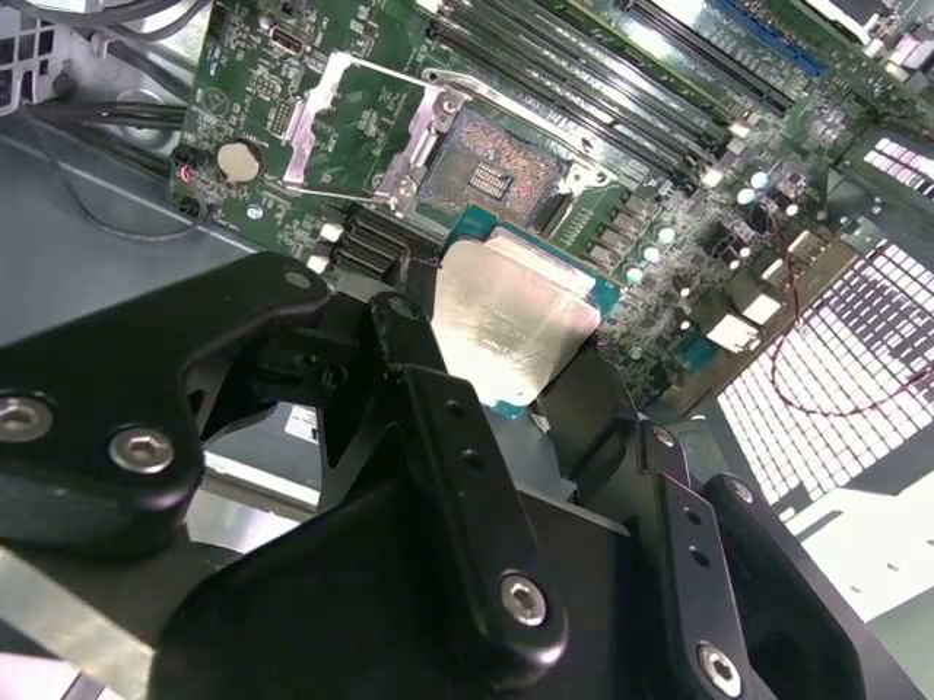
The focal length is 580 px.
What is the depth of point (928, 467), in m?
0.196
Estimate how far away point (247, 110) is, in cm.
27.2
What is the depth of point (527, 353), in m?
0.151
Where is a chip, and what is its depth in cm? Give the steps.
Location: (485, 168)
Opposite edges: (438, 155), (537, 211)
Apparent span = √((537 − 438)² + (211 − 155)²) = 114 px
Physical span ≈ 5.7 cm
Depth = focal length × physical span ÷ apparent span = 580 × 5.7 ÷ 114 = 29.0 cm
